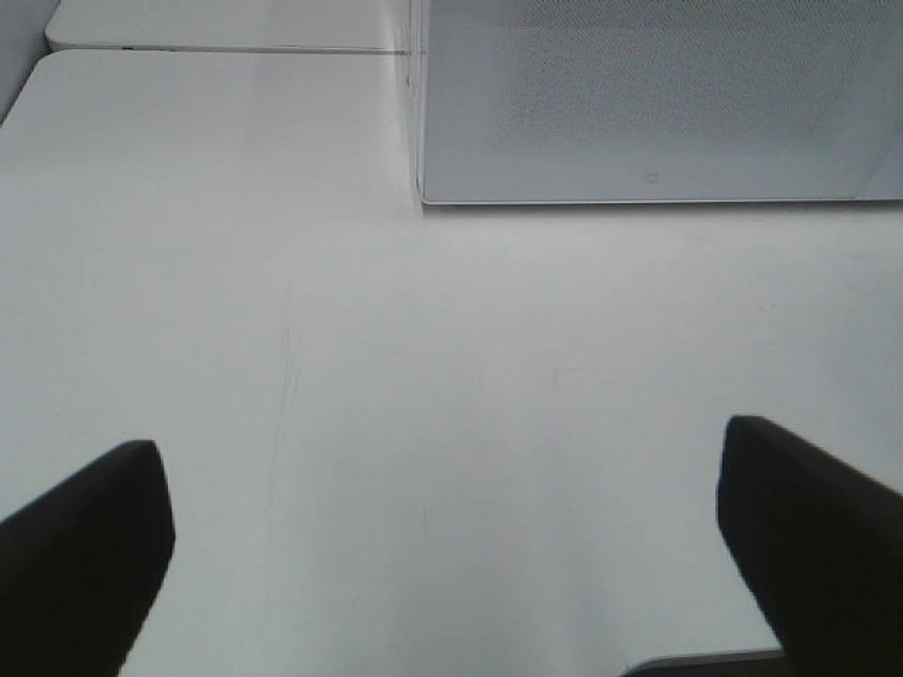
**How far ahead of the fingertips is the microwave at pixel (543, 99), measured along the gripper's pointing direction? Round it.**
Measured along the approach axis, the fingertips are short of the microwave at pixel (543, 99) by 41cm.

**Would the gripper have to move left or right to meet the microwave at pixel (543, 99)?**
The lateral correction needed for the microwave at pixel (543, 99) is to the right.

